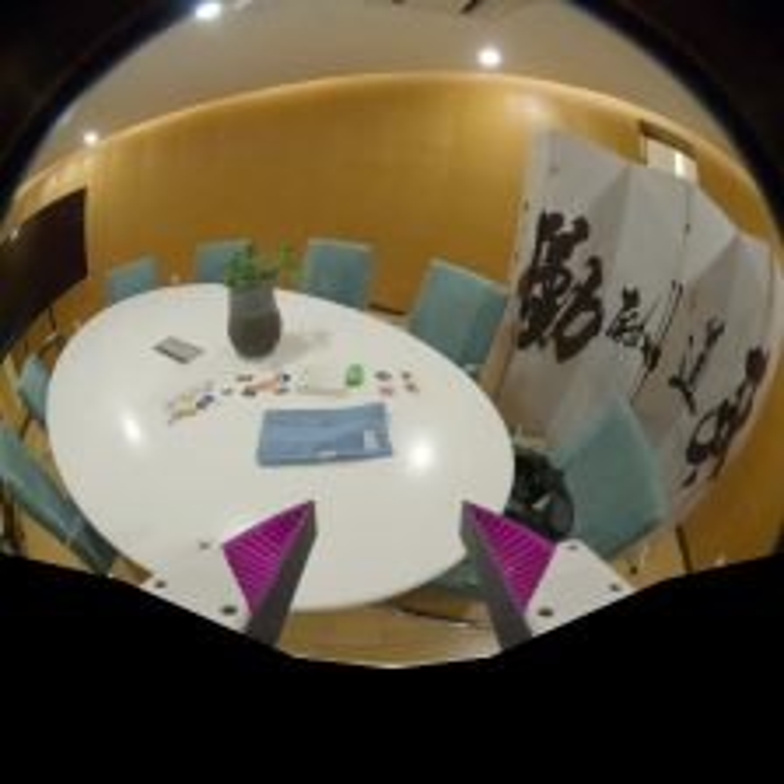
Which way should the gripper drift, left or right, to steer clear of the small dark pot at (253, 330)?
=> right
Would tapping the small dark pot at (253, 330) from the left move it closer to the middle of the image?
=> yes
To put the white folding screen at the image centre by turning the camera, should the camera turn right or left?
=> right
